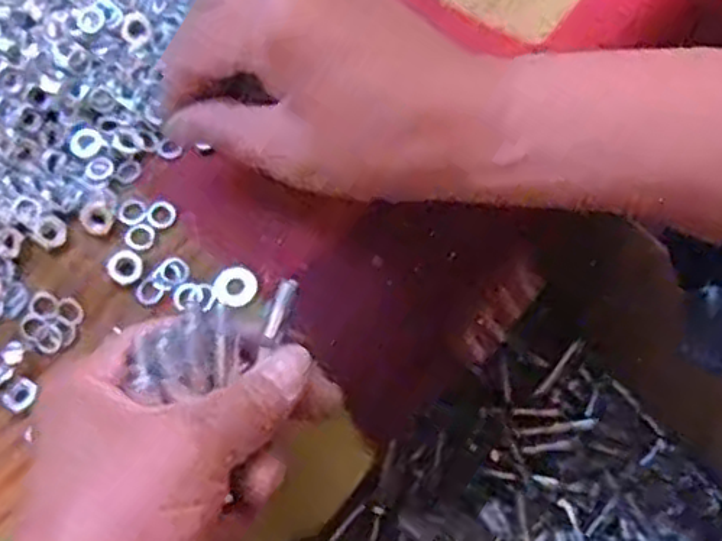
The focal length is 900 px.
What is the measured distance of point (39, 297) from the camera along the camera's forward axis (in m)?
0.37

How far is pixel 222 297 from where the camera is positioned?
35.7cm

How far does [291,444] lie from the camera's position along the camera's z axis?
0.36 m

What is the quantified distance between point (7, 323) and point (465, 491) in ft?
1.07

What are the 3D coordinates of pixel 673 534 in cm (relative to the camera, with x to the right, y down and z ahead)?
(20.0, 16.9, 57.9)

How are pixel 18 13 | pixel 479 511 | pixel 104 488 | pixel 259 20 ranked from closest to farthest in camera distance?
pixel 104 488 → pixel 259 20 → pixel 18 13 → pixel 479 511

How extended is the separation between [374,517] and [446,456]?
61 mm

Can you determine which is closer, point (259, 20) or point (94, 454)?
point (94, 454)

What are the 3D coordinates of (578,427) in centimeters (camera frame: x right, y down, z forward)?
(14.5, 10.5, 60.3)

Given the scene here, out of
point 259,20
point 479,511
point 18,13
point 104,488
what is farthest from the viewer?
point 479,511

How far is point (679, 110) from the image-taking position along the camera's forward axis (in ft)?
0.97

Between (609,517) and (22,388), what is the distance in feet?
1.25

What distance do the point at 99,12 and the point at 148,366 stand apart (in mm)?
180

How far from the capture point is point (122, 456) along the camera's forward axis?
0.26 meters

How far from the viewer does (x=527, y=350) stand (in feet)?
2.04

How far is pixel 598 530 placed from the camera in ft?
1.86

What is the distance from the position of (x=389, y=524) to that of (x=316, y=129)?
0.35m

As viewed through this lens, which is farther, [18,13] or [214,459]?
[18,13]

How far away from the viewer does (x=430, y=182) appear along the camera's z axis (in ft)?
1.02

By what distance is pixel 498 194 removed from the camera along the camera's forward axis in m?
0.31

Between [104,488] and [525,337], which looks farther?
[525,337]

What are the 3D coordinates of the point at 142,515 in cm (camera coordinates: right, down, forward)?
(-6.0, 6.7, 24.6)

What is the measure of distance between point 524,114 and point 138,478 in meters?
0.17
